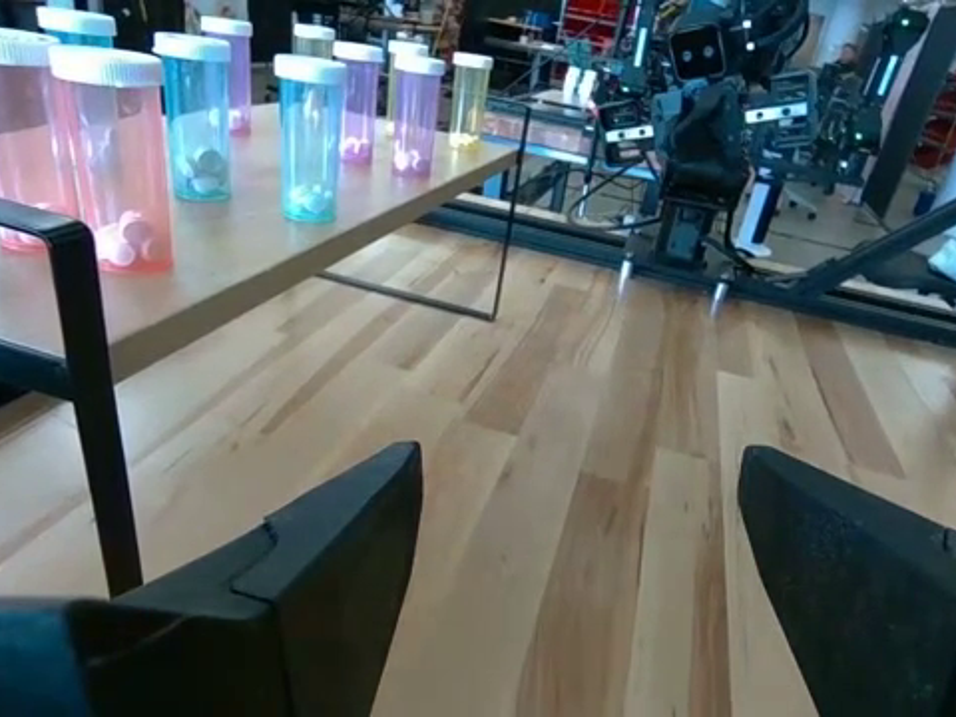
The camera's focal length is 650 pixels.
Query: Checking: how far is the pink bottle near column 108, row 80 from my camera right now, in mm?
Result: about 168 millimeters
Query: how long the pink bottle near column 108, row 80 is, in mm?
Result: about 60 millimeters
